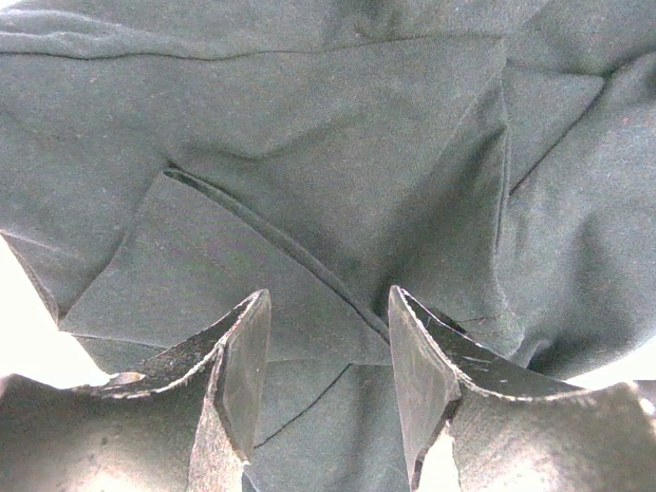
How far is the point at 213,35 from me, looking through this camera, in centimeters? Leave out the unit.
14.1
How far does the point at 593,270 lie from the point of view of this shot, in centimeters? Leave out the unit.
17.2
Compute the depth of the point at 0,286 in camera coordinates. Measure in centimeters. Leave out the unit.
20.9
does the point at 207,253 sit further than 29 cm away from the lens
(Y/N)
N
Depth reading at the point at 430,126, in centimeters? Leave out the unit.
14.8
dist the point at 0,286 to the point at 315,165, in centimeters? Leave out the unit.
17.8
